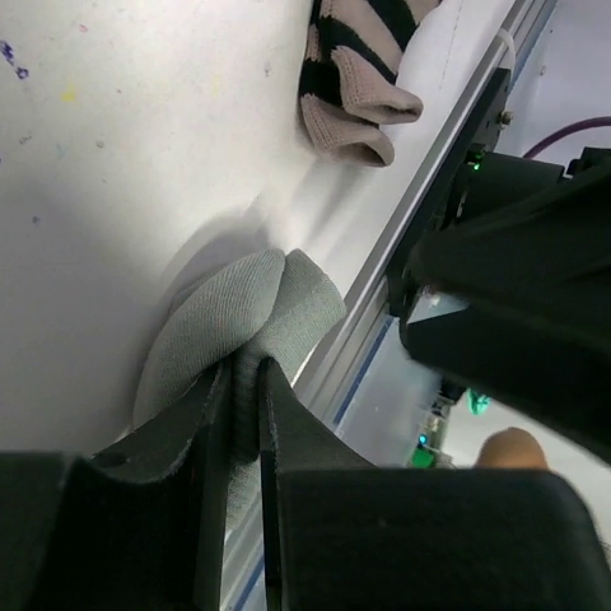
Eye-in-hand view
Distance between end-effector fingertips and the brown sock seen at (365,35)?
115 mm
